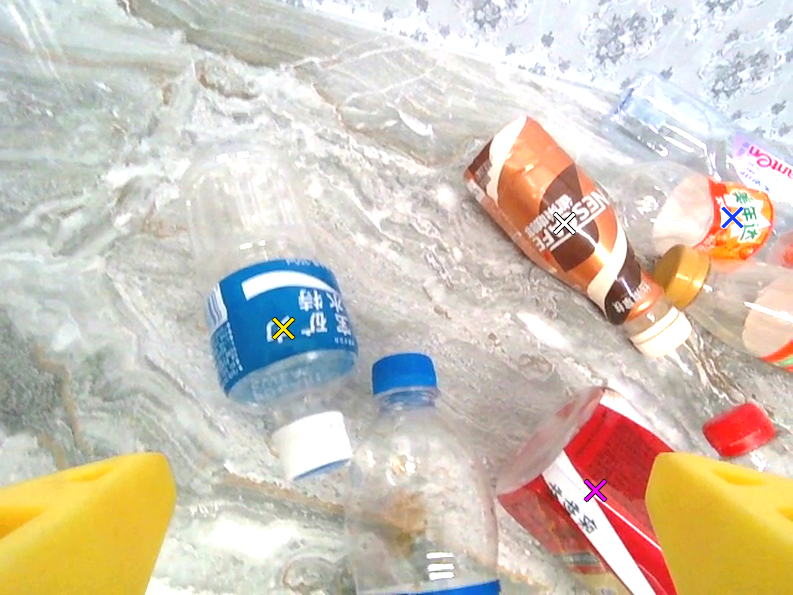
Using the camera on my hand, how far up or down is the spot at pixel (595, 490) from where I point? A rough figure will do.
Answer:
Down 8 centimetres
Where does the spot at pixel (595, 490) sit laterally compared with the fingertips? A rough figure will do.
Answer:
Right 7 centimetres
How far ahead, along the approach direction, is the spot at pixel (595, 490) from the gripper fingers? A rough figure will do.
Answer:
7 centimetres
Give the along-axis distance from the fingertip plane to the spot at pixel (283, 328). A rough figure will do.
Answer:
10 centimetres
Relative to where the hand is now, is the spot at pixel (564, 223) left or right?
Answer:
Right
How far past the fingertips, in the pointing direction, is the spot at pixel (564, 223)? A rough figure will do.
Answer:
20 centimetres
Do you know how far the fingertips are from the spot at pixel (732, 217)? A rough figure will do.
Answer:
31 centimetres
